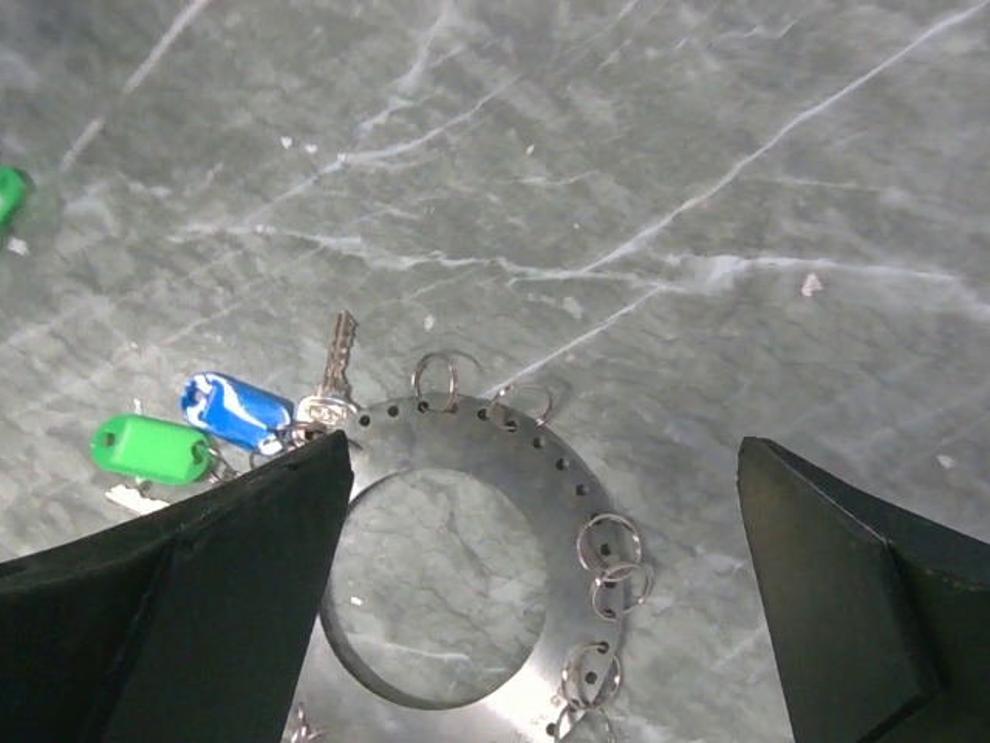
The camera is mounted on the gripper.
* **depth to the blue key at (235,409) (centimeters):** 26
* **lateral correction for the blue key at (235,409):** left
